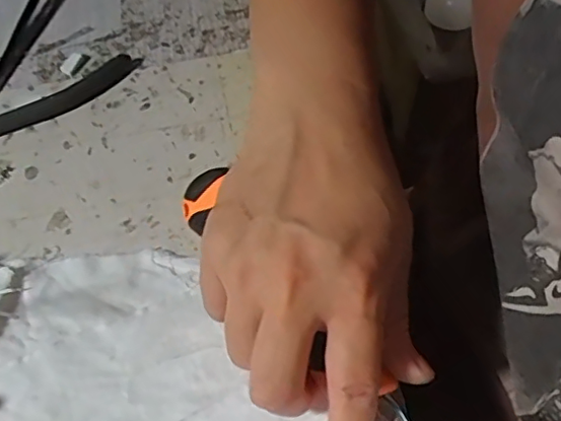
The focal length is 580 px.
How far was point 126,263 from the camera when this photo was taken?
0.960ft

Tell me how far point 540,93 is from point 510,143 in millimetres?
32

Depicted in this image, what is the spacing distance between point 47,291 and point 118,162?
0.084 m

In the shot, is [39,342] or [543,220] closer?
[543,220]

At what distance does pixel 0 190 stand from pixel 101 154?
5.9 cm

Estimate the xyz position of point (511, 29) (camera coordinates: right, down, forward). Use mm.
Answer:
(81, -63, 210)

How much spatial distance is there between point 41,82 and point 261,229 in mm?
225

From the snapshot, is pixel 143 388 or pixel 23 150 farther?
pixel 23 150

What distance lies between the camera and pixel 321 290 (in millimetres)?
204

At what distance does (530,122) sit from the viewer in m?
0.211

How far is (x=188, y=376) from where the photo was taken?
0.259m

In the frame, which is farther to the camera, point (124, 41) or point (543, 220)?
point (124, 41)

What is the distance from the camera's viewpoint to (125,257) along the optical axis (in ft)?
0.966

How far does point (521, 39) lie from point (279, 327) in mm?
131

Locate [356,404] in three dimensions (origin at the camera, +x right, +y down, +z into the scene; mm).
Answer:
(28, 71, 206)

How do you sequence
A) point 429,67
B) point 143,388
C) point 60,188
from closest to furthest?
point 143,388 → point 60,188 → point 429,67

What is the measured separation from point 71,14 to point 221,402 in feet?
0.916

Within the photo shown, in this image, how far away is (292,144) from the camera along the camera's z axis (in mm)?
228

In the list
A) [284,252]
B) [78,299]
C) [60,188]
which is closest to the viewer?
[284,252]

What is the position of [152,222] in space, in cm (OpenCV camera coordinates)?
(-6.8, 0.7, 30.5)

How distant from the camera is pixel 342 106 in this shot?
235 millimetres

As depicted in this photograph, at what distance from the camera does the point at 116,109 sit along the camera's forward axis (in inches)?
13.75

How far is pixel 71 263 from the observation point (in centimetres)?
29.4
